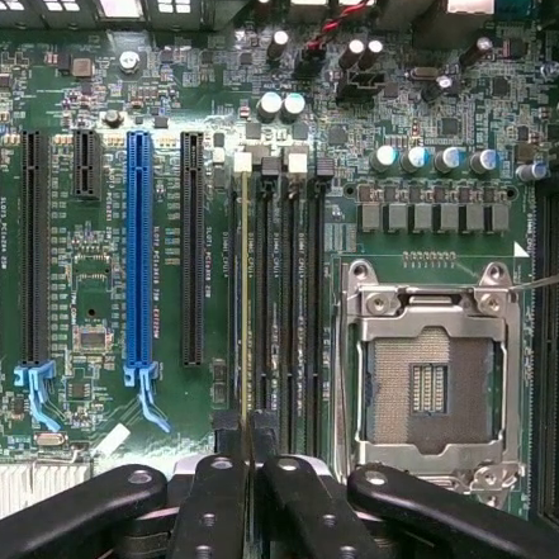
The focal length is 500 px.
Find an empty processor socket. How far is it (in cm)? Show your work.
Location: (429, 374)
Opposite edges: (351, 381), (518, 384)
Size in pixels = sqrt((518 - 351)^2 + (384 - 381)^2) = 167 px
Real size: about 6.9 cm
Depth = focal length * real size / size in pixels = 500 * 6.9 / 167 = 20.7 cm
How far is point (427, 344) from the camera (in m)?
0.198
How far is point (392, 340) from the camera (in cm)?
19.7
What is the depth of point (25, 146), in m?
0.189
